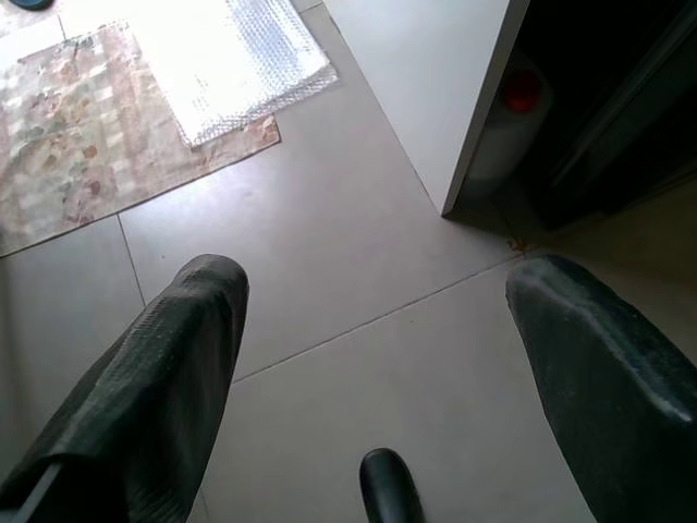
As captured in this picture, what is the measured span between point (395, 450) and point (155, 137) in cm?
67.1

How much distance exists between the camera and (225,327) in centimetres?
8.5

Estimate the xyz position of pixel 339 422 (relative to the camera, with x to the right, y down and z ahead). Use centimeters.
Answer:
(-1.6, 23.5, 65.0)

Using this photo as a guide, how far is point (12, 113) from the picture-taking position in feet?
2.759

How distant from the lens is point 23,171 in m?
0.805

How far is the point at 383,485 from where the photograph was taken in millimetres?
594

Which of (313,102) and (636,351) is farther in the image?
(313,102)

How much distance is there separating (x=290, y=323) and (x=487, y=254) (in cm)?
33.0

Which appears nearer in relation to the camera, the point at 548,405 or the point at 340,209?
the point at 548,405

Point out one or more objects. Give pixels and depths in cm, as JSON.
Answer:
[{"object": "red cap", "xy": [522, 90], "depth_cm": 45.1}, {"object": "floor tiles", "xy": [328, 274], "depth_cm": 70.5}]

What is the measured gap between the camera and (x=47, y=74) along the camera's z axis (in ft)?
2.812

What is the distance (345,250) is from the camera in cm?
71.2

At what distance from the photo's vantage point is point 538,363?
9.1 cm

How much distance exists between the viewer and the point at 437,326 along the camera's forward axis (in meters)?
0.673

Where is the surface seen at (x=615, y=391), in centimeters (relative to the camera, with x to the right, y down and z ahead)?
(4.0, 1.9, 6.6)

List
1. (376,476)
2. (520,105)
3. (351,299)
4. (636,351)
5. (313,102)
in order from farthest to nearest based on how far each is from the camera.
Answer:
1. (313,102)
2. (351,299)
3. (376,476)
4. (520,105)
5. (636,351)

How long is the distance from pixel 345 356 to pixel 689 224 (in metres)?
0.660

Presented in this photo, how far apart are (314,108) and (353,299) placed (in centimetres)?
34.8
